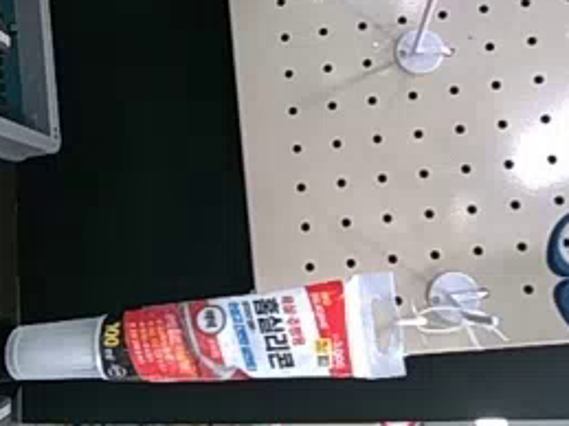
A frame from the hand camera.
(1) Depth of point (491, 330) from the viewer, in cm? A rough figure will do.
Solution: Approximately 33cm.
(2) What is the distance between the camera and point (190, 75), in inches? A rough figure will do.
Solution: Approximately 18in.
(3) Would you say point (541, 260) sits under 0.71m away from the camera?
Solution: Yes.
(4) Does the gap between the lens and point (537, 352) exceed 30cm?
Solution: Yes.
